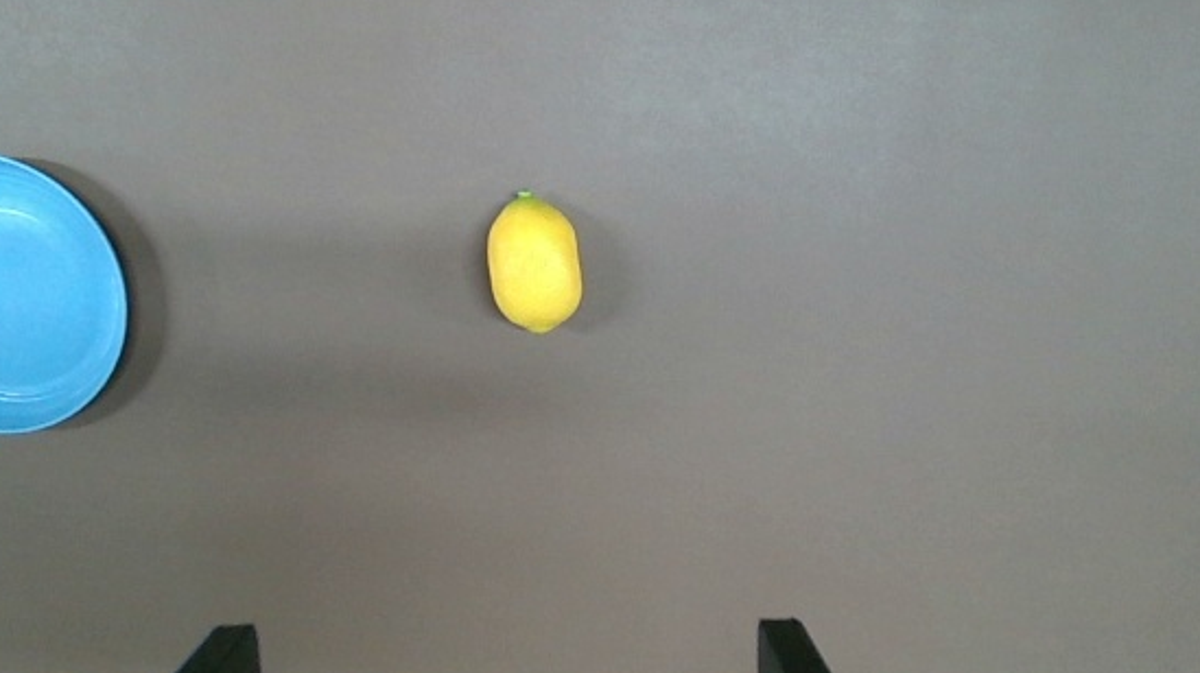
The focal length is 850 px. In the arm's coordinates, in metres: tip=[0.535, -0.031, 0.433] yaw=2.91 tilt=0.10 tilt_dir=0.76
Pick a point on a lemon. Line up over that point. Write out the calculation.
Lemon: pixel (534, 261)
Going straight down, the gripper lands at: (575, 298)
Offset right in the picture ≈ -0.025 m
Offset up in the picture ≈ 0.026 m
Picture right, in the arm's axes = (cos(yaw), sin(yaw)) = (cos(2.91), sin(2.91)) = (-0.973, 0.230)
Picture up, in the arm's axes = (-sin(yaw), cos(yaw)) = (-0.230, -0.973)
Move = offset right * picture right + offset up * picture up = -0.025 * (-0.973, 0.230) + 0.026 * (-0.230, -0.973) = (0.018, -0.031) m
Goal = tip + move = (0.535, -0.031) + (0.018, -0.031) = (0.553, -0.062) m
Length of the move = sqrt(0.018^2 + (-0.031)^2) = 0.036 m
Already lined up (within 0.02 m)? 0.036 >= 0.02, so no
